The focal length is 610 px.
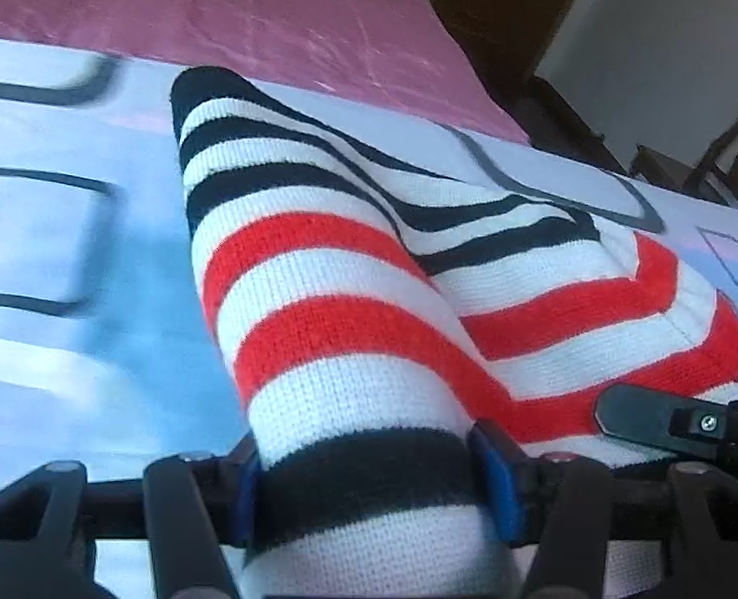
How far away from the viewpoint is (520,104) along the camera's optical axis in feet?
10.092

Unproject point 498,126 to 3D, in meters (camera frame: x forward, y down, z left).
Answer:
(1.231, -0.367, -0.275)

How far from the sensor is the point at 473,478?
119 mm

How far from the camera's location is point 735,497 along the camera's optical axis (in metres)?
0.081

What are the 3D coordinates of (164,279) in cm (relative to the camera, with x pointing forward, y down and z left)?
(29.6, -1.0, 10.4)

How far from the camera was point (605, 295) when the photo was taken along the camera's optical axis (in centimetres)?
21.7

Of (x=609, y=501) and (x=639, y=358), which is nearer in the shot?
(x=609, y=501)

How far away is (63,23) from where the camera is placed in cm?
100.2

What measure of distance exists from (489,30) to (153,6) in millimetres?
2480

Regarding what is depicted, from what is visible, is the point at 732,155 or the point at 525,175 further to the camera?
the point at 732,155

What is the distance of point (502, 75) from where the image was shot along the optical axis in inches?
126.76

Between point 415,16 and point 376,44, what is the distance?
1.265ft

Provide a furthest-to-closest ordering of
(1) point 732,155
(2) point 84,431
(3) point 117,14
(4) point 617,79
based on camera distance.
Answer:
(4) point 617,79 > (1) point 732,155 > (3) point 117,14 > (2) point 84,431

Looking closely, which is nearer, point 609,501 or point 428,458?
point 609,501

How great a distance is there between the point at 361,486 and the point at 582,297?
137mm

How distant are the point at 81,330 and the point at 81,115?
18.8 cm

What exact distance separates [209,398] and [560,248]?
0.161 metres

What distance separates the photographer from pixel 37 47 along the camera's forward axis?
15.98 inches

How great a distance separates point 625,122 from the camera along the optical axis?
281.0 cm

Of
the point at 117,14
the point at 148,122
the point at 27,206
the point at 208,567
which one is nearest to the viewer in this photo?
the point at 208,567

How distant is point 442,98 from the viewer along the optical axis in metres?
1.237

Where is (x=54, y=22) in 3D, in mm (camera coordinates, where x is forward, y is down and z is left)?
(991, -544, 627)

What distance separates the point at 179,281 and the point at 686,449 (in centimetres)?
24.2
